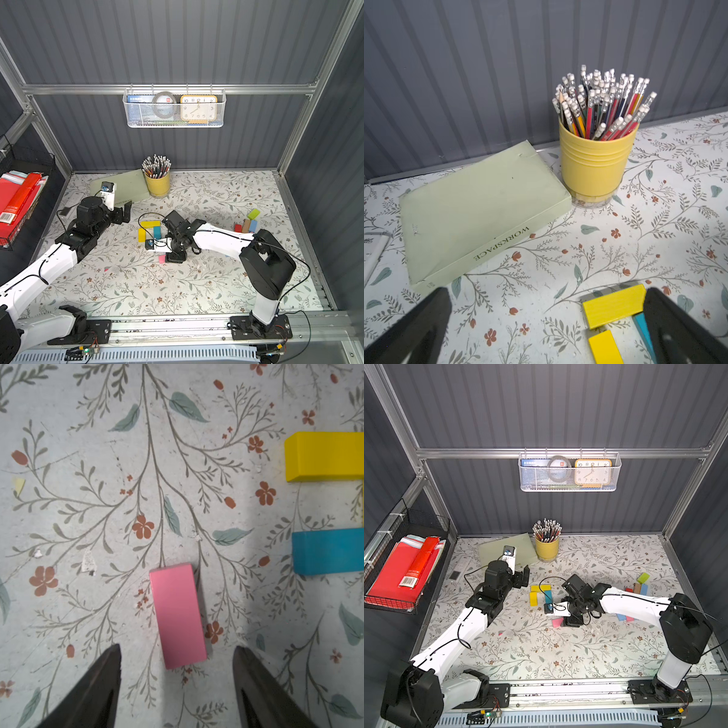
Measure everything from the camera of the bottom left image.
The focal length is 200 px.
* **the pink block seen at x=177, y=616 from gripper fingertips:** 3.8 cm.
